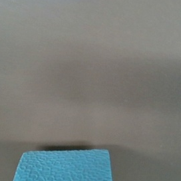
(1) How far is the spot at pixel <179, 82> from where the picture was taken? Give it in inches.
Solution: 7.4 in
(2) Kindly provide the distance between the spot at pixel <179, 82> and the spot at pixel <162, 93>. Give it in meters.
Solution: 0.014 m
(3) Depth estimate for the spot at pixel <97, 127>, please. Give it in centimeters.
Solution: 19.5 cm
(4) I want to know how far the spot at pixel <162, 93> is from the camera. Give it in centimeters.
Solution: 18.9 cm
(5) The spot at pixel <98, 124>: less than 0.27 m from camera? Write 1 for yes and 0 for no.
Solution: 1
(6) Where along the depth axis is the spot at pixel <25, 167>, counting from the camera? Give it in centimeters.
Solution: 15.5 cm
